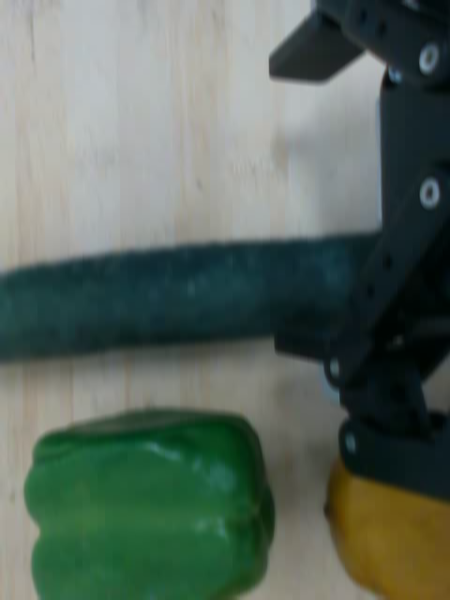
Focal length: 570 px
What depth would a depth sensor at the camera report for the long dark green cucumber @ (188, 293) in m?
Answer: 0.207
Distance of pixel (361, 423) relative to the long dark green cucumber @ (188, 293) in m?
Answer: 0.098
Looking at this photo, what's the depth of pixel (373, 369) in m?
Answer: 0.130
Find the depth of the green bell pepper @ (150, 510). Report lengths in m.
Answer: 0.175
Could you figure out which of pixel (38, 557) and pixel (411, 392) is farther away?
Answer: pixel (38, 557)
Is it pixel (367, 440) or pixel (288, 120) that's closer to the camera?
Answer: pixel (367, 440)
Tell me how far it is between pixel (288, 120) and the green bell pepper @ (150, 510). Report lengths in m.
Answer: 0.155
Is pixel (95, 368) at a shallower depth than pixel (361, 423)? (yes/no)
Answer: no
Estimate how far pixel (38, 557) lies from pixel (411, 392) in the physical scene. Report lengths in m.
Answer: 0.128
